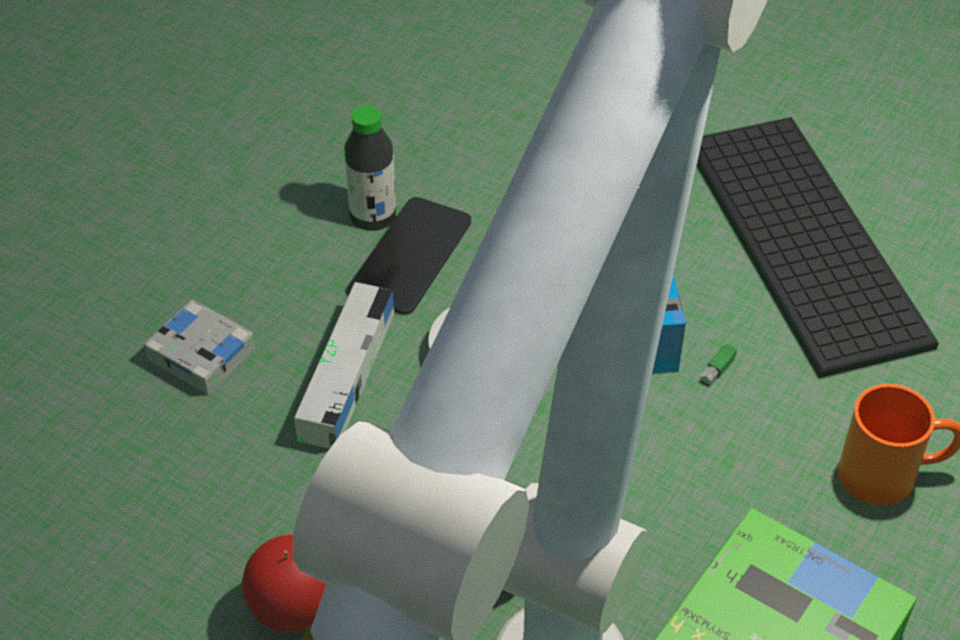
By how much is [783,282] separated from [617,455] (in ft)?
1.920

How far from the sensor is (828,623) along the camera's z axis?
1.352 m

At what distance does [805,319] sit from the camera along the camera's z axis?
64.63 inches

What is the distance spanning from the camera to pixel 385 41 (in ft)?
6.425

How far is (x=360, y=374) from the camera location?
157.6 cm

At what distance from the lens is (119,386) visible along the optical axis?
5.250 ft

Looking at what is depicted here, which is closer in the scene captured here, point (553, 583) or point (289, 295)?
point (553, 583)

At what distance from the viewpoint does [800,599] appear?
1367 mm

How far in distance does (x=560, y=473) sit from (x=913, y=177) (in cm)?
81.5

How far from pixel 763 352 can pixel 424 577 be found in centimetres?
89.5

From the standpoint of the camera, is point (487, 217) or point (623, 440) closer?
point (623, 440)

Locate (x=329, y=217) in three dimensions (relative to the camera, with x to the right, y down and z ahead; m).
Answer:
(-0.164, -0.112, 1.758)

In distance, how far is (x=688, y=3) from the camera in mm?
900

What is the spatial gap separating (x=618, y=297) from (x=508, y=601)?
47.2 cm

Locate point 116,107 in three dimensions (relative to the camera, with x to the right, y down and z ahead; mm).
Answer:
(-424, -248, 1877)

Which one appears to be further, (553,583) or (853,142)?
(853,142)

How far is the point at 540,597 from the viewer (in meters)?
1.225
